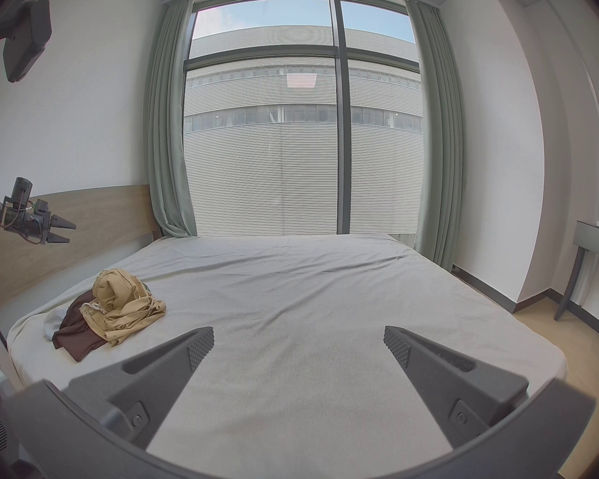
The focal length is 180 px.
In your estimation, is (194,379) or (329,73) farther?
(329,73)

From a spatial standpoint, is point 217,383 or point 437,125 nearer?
point 217,383

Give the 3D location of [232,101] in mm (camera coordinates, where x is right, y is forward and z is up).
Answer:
(-582, 1304, 1185)

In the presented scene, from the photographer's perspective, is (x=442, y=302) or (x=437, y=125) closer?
(x=442, y=302)

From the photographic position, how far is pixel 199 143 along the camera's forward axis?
1371mm

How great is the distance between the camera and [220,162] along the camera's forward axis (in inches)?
56.30

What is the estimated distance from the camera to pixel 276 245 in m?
1.244

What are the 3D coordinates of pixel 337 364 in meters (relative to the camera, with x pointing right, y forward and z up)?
(0.087, 0.370, -0.285)

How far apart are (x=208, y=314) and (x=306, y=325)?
32.1 cm

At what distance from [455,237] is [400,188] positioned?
71.6 cm

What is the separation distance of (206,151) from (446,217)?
2166 mm

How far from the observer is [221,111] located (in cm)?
132.0

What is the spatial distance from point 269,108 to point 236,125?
1.029 ft

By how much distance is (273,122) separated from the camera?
54.37 inches

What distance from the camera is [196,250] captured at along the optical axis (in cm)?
113.3

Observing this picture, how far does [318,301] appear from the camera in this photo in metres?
0.618

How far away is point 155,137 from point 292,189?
1237mm

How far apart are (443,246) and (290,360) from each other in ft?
5.622

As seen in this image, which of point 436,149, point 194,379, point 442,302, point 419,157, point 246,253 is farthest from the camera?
point 419,157

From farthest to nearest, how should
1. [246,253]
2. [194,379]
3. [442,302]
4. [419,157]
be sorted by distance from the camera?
[419,157], [246,253], [442,302], [194,379]

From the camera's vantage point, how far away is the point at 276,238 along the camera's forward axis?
4.658 feet

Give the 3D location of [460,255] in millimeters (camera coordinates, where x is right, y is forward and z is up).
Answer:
(1497, 1383, -159)

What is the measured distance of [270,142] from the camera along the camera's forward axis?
142.3 centimetres
